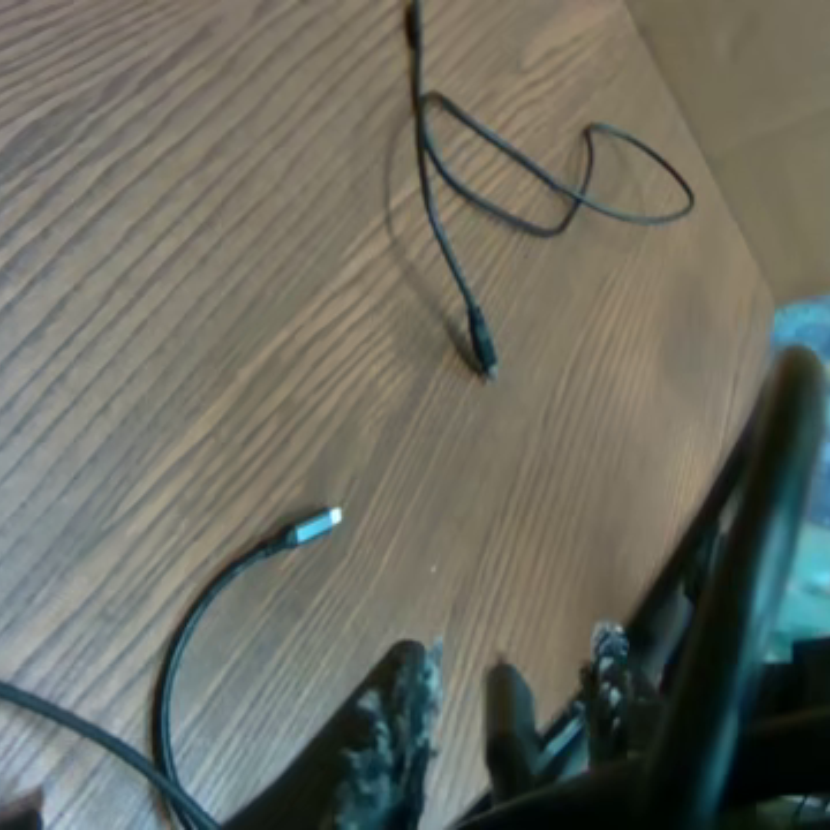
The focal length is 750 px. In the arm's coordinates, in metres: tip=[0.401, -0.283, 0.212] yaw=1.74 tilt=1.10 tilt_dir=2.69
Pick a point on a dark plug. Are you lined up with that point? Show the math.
Dark plug: pixel (480, 349)
Where the gripper would land if lowered straight down: (511, 681)
Error right in the image ≈ 0.207 m (measured in the arm's xy plane; from this camera angle, the point appears left of the landing spot)
Error up in the image ≈ 0.187 m
Image right, in the arm's axes = (cos(yaw), sin(yaw)) = (cos(1.74), sin(1.74)) = (-0.168, 0.986)
Image up, in the arm's axes = (-sin(yaw), cos(yaw)) = (-0.986, -0.168)
Move = error right × image right + error up × image up = 0.207 × (-0.168, 0.986) + 0.187 × (-0.986, -0.168) = (-0.219, 0.173) m
New position = tip + move = (0.401, -0.283) + (-0.219, 0.173) = (0.182, -0.110) m
Length of the move = √((-0.219)² + 0.173²) = 0.279 m
Lined up (within 0.02 m)? 0.279 ≥ 0.02, so no
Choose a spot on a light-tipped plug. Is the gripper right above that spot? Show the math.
Light-tipped plug: pixel (314, 529)
Where the gripper would land if lowered straight down: (511, 681)
Error right in the image ≈ 0.117 m (measured in the arm's xy plane; from this camera angle, the point appears left of the landing spot)
Error up in the image ≈ 0.067 m
Image right, in the arm's axes = (cos(yaw), sin(yaw)) = (cos(1.74), sin(1.74)) = (-0.168, 0.986)
Image up, in the arm's axes = (-sin(yaw), cos(yaw)) = (-0.986, -0.168)
Move = error right × image right + error up × image up = 0.117 × (-0.168, 0.986) + 0.067 × (-0.986, -0.168) = (-0.086, 0.104) m
New position = tip + move = (0.401, -0.283) + (-0.086, 0.104) = (0.315, -0.179) m
Length of the move = √((-0.086)² + 0.104²) = 0.135 m
Lined up (within 0.02 m)? 0.135 ≥ 0.02, so no
